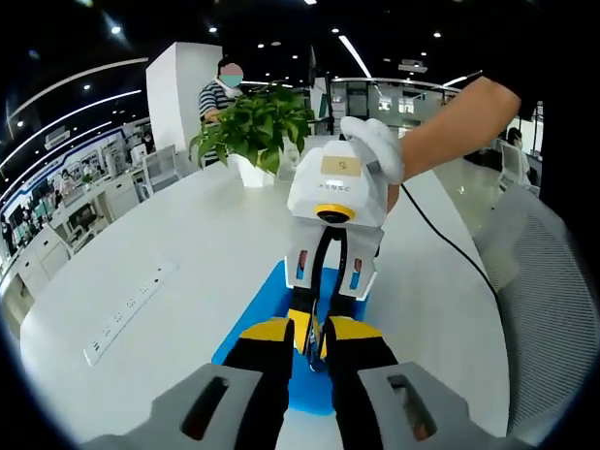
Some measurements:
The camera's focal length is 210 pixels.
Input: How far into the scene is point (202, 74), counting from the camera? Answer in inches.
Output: approximately 90.6 in
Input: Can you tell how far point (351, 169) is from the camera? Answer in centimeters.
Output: approximately 12.0 cm
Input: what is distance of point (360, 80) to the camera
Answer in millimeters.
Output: approximately 4802 mm
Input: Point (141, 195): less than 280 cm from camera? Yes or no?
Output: yes
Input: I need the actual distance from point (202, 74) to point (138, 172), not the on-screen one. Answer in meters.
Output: approximately 1.817 m
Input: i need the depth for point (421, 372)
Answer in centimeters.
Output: approximately 5.1 cm
